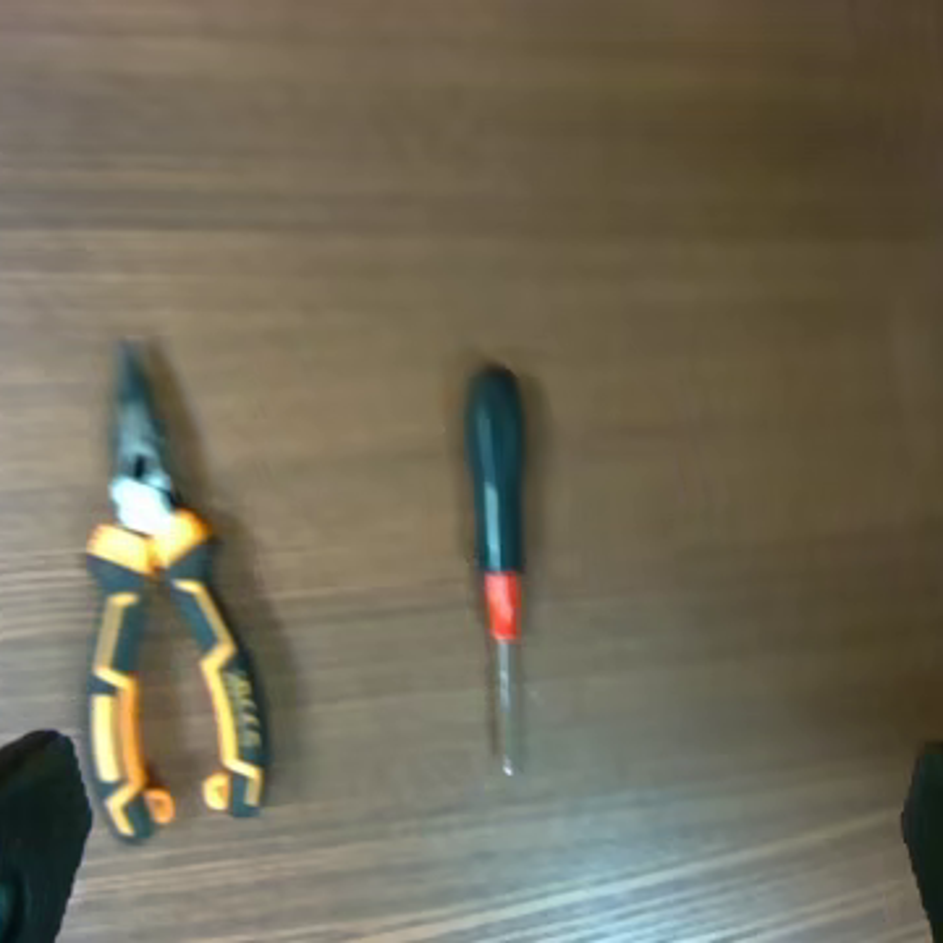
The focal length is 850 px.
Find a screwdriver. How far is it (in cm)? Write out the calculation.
Location: (496, 404)
Endpoints: (493, 365), (493, 739)
Size in pixels = 739 - 365 = 374 px
Actual size ≈ 13.8 cm
Distance = focal length × actual size / size in pixels = 850 × 13.8 / 374 = 31.4 cm
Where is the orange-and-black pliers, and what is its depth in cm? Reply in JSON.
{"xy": [153, 546], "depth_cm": 27.6}
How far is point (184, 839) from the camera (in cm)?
28.6
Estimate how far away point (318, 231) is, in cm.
31.5
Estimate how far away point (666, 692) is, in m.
0.331
